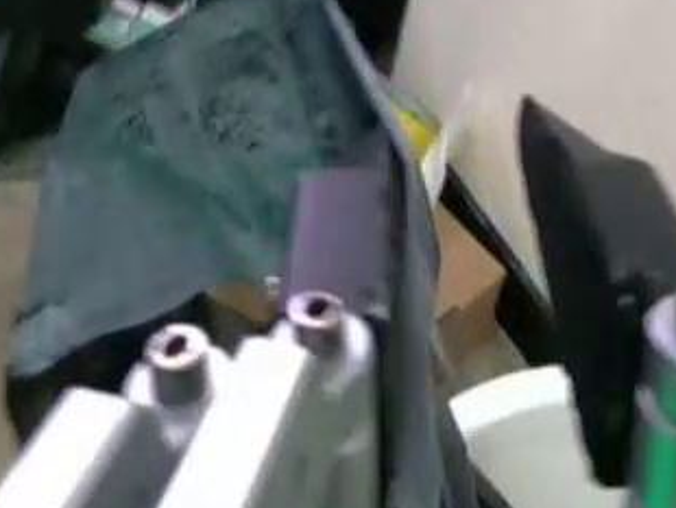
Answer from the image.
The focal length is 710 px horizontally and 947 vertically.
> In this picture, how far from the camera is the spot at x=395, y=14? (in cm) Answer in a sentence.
From the lens, the spot at x=395, y=14 is about 82.1 centimetres away.
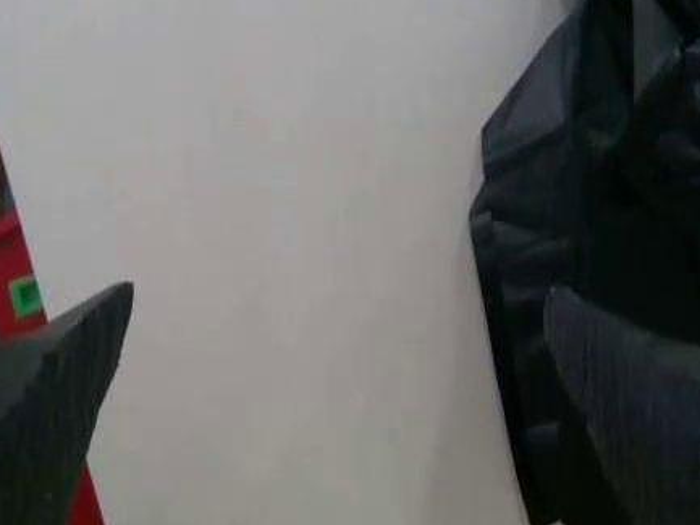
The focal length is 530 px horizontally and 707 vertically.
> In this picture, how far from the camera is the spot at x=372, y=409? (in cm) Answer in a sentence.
From the lens, the spot at x=372, y=409 is about 54.8 centimetres away.
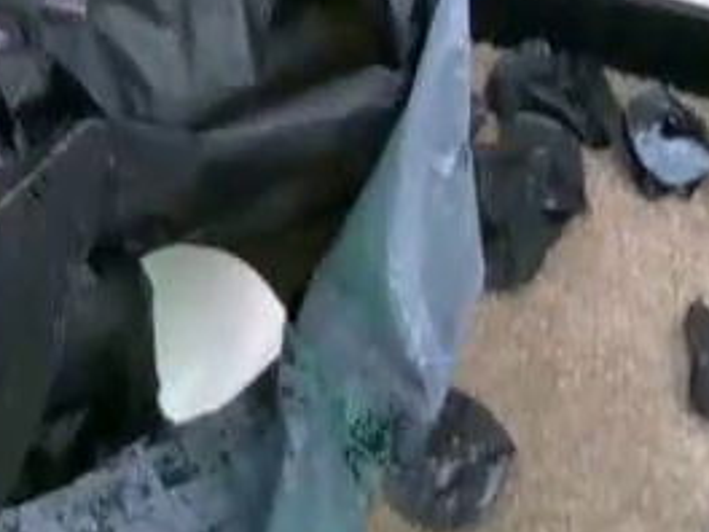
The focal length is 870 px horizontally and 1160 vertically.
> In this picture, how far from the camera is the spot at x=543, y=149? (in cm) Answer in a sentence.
From the lens, the spot at x=543, y=149 is about 54.2 centimetres away.
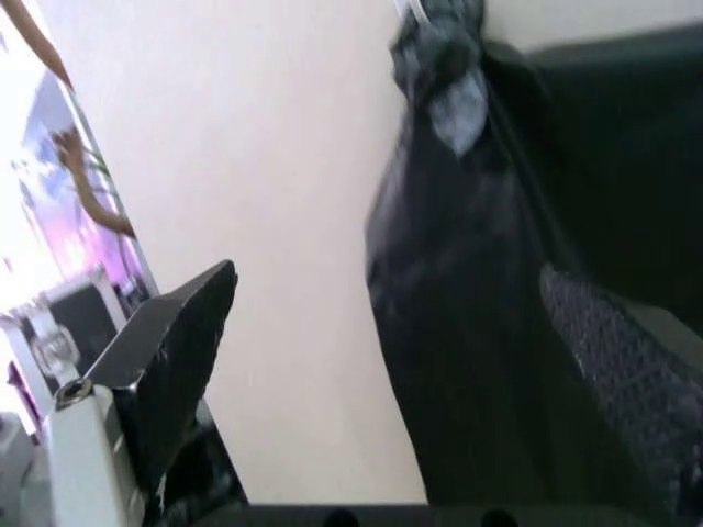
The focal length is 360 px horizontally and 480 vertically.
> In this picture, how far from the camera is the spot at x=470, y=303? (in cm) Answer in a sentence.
From the lens, the spot at x=470, y=303 is about 29.7 centimetres away.
